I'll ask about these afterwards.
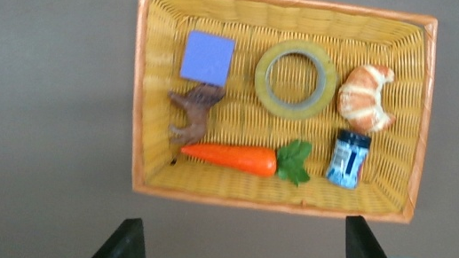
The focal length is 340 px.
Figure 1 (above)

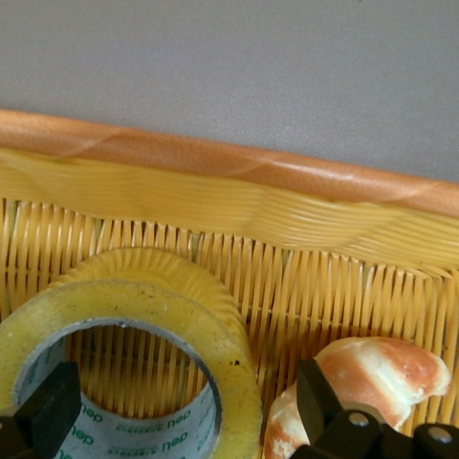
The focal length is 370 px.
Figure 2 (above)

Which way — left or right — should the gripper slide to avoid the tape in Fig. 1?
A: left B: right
A
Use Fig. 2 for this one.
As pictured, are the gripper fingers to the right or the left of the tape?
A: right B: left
A
